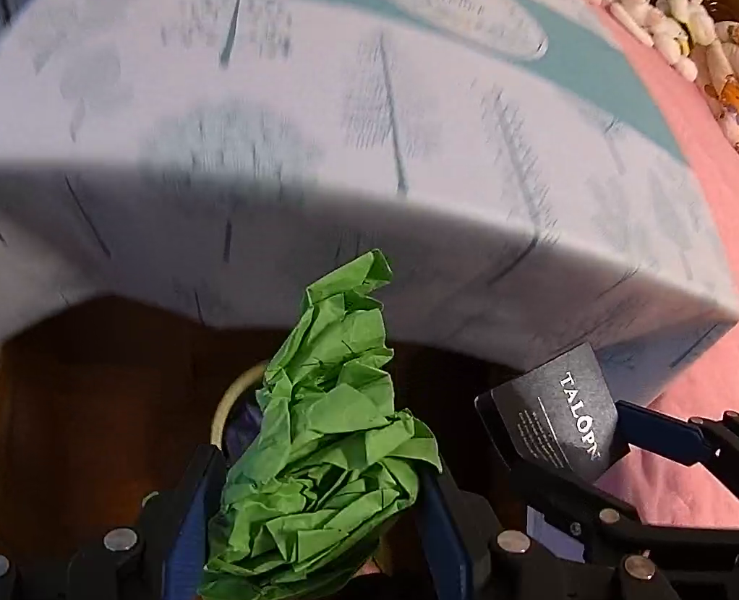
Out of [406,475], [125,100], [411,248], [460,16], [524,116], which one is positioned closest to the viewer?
[406,475]

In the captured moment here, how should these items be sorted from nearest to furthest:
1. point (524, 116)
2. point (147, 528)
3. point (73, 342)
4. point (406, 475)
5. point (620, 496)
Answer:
point (147, 528)
point (406, 475)
point (524, 116)
point (620, 496)
point (73, 342)

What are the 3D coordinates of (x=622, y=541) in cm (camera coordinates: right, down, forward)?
(7.5, 6.5, 9.9)

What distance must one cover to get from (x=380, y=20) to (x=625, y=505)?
345 millimetres

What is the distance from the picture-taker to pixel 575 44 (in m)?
0.439

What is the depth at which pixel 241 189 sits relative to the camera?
21.0 cm

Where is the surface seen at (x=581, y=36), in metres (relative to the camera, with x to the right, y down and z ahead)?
(0.289, -0.350, 0.466)

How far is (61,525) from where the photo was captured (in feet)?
1.917

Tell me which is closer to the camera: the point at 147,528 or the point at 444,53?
the point at 147,528

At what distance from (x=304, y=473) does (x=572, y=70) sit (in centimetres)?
46.9

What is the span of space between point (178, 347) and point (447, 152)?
2.312ft

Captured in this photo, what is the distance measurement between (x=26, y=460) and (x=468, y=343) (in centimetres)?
78.4

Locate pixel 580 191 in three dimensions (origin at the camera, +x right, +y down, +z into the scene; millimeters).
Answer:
(154, -81, 294)

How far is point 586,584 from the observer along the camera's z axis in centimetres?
6.7

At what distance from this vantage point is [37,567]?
2.24 inches

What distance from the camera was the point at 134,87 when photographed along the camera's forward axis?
205 millimetres

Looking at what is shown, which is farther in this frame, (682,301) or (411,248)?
(682,301)

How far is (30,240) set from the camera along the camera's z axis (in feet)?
0.751

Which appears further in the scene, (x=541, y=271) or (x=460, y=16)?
(x=460, y=16)

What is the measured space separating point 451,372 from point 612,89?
0.703 m

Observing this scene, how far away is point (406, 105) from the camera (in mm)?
263

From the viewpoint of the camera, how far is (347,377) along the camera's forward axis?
11.7cm
